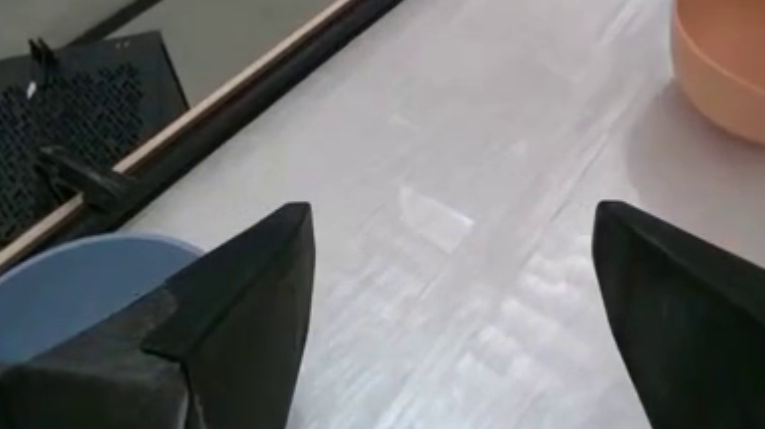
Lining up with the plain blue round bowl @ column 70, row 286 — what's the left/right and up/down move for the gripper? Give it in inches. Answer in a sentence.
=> The in-plane displacement between the gripper axis and the plain blue round bowl @ column 70, row 286 amounts to 6.6 inches left and 5.0 inches down.
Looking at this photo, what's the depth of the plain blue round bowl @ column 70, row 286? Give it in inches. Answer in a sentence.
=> From the look of it, the plain blue round bowl @ column 70, row 286 is 12.4 inches from the camera.
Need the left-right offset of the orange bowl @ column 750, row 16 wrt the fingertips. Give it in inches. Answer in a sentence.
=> Laterally, the orange bowl @ column 750, row 16 lies away from the gripper tips by 9.5 inches right.
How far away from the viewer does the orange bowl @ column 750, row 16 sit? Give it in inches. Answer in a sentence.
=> The estimated depth of the orange bowl @ column 750, row 16 from the camera is 18.0 inches.
